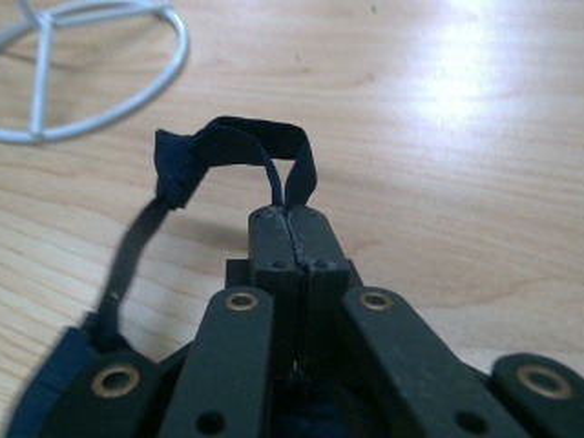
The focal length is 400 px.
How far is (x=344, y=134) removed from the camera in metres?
0.181

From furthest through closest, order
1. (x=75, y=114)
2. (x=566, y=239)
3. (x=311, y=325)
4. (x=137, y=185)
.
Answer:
(x=75, y=114) > (x=137, y=185) > (x=566, y=239) > (x=311, y=325)

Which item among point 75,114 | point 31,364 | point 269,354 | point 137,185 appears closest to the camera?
point 269,354

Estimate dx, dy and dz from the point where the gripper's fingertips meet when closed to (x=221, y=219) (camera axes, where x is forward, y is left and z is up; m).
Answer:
(0.045, 0.026, 0.006)

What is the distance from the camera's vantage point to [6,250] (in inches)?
5.99

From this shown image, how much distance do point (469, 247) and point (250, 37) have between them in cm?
16.7

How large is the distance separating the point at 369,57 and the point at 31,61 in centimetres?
20.3

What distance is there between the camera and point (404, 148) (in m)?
0.175

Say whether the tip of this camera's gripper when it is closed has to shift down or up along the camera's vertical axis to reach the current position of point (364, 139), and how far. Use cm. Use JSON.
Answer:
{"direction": "up", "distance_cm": 4.1}

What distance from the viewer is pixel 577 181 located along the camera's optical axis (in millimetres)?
161

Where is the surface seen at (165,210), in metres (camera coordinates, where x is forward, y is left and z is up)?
(0.156, 0.051, 0.003)

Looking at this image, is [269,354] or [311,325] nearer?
[269,354]

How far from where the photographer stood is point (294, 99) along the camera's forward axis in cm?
19.6

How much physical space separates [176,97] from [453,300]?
0.523 feet

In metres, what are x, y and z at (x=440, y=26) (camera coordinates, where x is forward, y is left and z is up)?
(0.225, -0.081, 0.106)

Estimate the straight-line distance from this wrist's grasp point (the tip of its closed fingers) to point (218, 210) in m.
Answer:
0.055

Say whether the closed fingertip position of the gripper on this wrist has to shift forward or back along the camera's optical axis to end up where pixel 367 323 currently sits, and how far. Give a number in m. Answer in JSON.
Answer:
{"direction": "back", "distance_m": 0.045}

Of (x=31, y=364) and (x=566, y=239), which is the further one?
(x=566, y=239)

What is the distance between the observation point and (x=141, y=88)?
0.208m

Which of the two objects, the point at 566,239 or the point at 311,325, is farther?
the point at 566,239

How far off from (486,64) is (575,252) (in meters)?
0.106

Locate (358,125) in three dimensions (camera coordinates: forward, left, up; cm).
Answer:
(18.4, -3.0, 4.3)

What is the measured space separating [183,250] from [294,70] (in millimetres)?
117

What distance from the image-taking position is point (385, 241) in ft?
0.489

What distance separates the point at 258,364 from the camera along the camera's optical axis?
5.7 centimetres

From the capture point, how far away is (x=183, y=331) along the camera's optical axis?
132mm

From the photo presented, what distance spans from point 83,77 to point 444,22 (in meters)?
0.207
